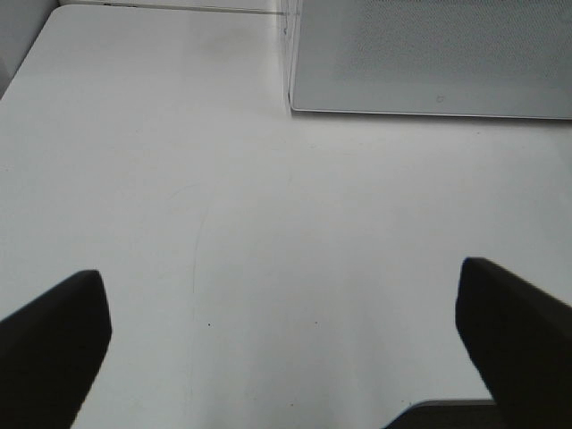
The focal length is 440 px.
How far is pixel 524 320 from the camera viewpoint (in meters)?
0.093

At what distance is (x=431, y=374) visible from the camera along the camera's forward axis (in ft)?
1.173

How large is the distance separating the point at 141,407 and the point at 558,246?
1.348 feet

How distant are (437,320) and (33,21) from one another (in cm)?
66.4

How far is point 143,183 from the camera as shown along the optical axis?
0.470 m

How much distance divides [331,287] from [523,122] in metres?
0.358

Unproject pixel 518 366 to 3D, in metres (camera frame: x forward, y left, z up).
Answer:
(0.096, -0.050, -0.037)

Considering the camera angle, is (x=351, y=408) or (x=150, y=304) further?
(x=150, y=304)

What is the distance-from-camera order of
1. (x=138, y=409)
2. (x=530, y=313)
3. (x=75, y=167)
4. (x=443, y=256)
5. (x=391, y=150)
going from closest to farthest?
1. (x=530, y=313)
2. (x=138, y=409)
3. (x=443, y=256)
4. (x=75, y=167)
5. (x=391, y=150)

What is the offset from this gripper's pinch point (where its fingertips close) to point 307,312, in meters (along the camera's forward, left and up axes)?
(0.265, -0.021, -0.071)

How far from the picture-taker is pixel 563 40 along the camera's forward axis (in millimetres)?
471

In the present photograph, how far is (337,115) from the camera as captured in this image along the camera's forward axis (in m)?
0.560

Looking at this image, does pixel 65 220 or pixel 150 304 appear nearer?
pixel 150 304

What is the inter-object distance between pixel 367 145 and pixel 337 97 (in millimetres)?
67

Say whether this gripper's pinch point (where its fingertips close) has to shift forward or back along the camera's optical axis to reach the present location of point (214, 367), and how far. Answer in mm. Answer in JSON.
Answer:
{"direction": "forward", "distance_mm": 230}

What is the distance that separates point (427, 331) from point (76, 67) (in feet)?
1.762

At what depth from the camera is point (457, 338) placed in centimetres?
37.8

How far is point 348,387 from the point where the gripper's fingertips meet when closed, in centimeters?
26.0

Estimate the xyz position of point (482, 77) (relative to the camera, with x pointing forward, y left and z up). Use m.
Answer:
(0.507, -0.225, 0.134)

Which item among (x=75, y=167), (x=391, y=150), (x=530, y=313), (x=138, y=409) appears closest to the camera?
(x=530, y=313)

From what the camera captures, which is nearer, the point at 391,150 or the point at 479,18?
the point at 479,18

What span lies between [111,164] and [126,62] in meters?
0.194

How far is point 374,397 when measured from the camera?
34.3 centimetres

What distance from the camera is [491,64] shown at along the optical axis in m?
0.493

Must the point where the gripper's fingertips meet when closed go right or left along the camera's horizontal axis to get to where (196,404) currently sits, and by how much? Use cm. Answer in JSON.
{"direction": "left", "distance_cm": 6.6}

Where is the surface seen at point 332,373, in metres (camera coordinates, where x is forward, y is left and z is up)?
(0.353, -0.038, -0.142)

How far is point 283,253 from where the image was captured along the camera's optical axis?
423 millimetres
